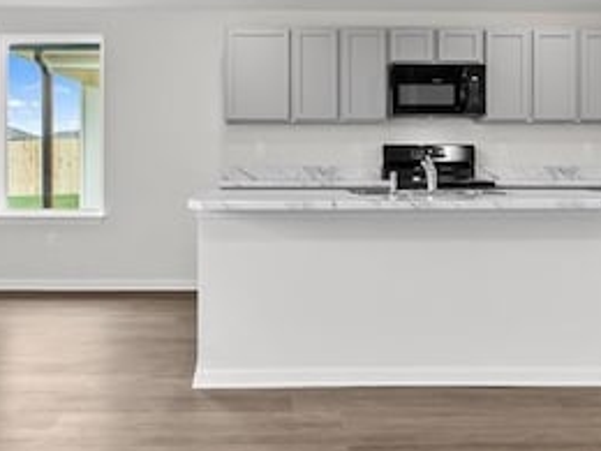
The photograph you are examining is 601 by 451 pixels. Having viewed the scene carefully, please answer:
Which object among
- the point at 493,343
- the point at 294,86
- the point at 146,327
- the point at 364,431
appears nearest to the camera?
the point at 364,431

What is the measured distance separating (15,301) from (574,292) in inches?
168

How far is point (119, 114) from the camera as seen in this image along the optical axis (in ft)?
22.9

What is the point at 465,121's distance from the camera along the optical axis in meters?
7.00

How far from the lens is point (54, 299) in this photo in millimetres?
6633

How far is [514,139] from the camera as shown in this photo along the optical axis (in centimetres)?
708

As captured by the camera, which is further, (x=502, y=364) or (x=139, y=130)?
(x=139, y=130)

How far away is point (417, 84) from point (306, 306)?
3135 millimetres

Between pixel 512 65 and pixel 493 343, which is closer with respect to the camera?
pixel 493 343

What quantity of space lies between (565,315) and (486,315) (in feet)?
1.28

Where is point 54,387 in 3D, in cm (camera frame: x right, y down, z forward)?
(-120, 78, 413)

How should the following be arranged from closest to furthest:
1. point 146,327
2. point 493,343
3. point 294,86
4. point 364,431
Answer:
1. point 364,431
2. point 493,343
3. point 146,327
4. point 294,86

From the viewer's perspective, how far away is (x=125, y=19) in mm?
6918

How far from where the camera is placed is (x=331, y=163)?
705 cm

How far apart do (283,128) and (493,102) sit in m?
1.74

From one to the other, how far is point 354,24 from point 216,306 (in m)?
3.63

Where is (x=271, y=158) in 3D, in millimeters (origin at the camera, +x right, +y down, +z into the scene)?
(-246, -573, 7028)

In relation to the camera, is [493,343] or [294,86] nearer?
[493,343]

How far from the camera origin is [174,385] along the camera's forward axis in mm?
4182

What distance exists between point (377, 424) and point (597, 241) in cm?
148

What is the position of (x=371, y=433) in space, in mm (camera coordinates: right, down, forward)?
(283, 832, 3462)

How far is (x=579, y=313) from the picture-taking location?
13.8 ft

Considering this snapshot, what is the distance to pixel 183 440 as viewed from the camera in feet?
11.1
